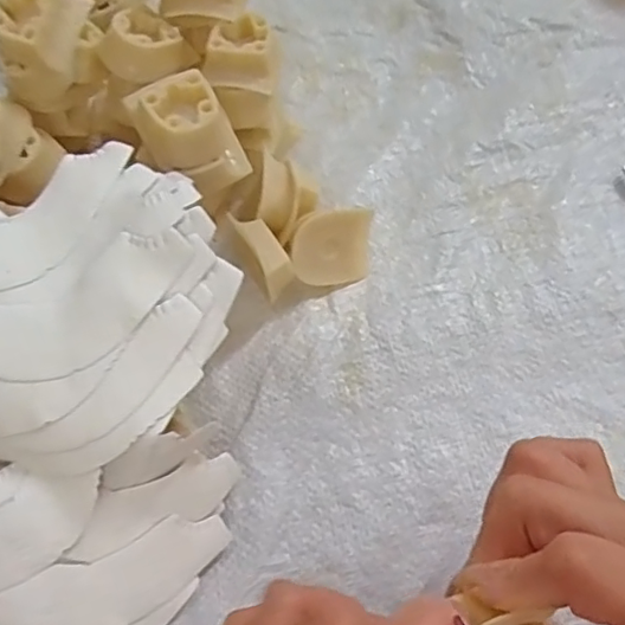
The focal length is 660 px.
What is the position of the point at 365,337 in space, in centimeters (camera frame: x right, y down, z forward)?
(2.7, 1.3, 34.0)

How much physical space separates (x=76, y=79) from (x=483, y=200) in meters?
0.228

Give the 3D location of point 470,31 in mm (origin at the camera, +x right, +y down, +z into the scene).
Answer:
(99, -176, 425)

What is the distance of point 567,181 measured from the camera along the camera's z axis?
38.2 cm

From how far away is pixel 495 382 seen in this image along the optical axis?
1.085 ft

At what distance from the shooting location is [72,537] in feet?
0.861

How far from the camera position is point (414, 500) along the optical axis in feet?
0.996

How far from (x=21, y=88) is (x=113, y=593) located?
0.250 meters

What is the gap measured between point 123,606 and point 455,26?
0.382 metres

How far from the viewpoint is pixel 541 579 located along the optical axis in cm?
18.1

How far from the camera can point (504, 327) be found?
34.3cm

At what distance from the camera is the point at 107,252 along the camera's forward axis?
261 mm

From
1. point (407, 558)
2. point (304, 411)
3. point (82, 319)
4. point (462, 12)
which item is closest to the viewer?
point (82, 319)

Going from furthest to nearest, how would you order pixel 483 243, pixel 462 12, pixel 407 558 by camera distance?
pixel 462 12 → pixel 483 243 → pixel 407 558

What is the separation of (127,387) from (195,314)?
0.130 ft

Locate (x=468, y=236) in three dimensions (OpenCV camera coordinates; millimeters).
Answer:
(85, -42, 368)

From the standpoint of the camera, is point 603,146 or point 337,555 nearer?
point 337,555

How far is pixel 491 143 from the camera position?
391mm

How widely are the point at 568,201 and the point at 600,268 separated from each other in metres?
0.044

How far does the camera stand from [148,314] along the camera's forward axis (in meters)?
0.260

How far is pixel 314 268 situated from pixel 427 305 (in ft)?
0.206

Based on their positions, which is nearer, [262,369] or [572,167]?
[262,369]

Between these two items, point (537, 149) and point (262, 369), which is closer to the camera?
point (262, 369)
